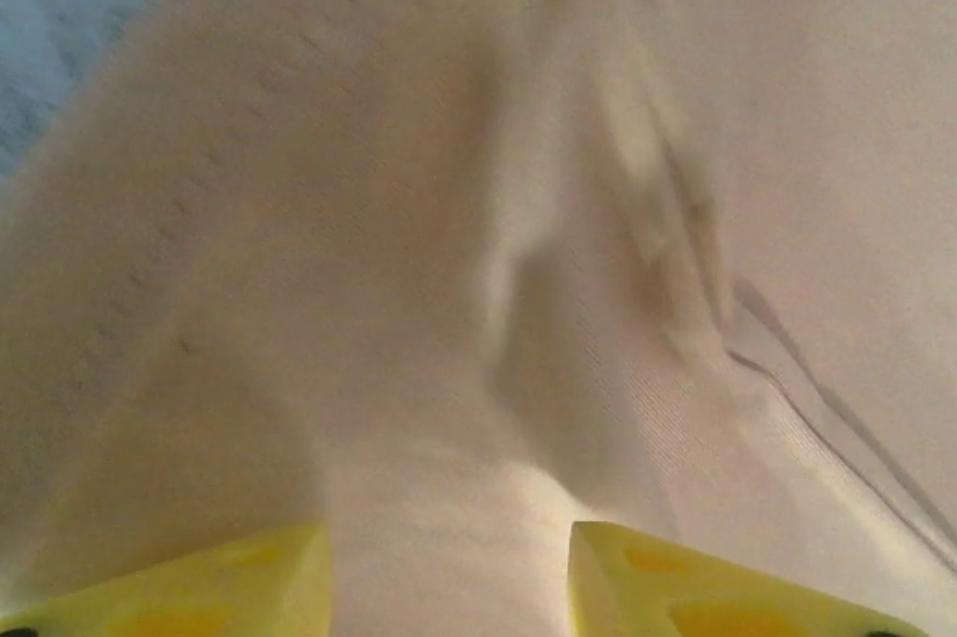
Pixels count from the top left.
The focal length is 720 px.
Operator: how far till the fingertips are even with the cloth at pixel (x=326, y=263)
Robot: 0.010 m
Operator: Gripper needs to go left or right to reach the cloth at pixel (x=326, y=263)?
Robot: left
